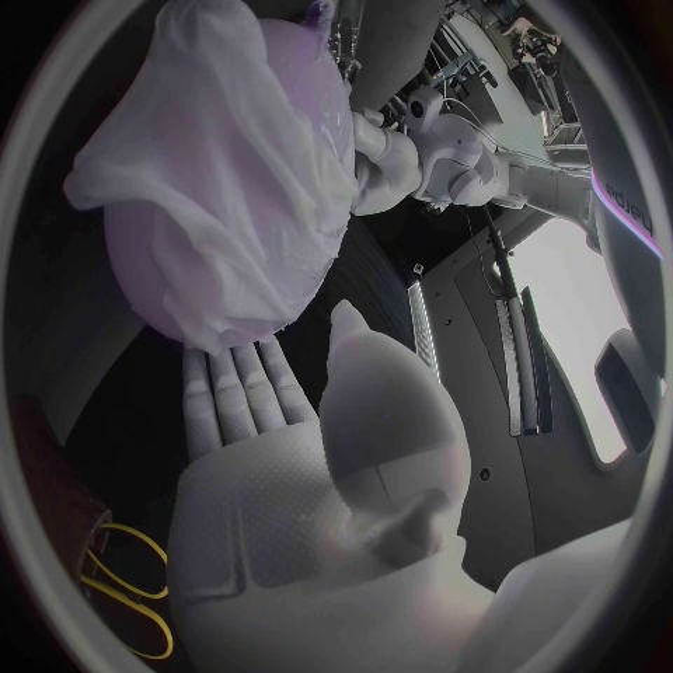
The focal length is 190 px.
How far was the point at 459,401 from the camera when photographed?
4.393 ft

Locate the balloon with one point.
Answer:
(146, 288)
